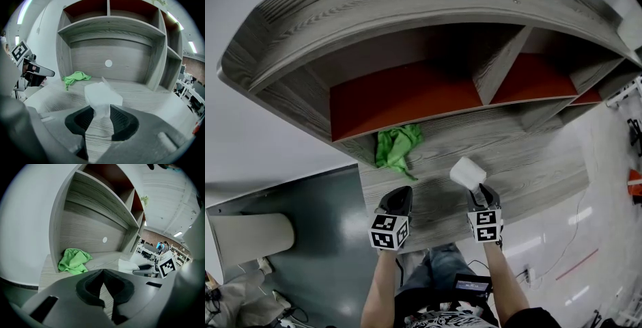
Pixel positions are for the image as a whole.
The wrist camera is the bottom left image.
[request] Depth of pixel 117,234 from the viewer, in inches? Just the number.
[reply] 17.9
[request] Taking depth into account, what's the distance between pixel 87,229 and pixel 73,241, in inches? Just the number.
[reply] 4.1
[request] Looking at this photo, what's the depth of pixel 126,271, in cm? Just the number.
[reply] 20.9
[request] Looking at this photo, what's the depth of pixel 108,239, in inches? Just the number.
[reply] 16.1
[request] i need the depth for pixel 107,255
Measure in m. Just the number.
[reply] 0.388
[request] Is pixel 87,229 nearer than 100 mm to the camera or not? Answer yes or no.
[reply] no
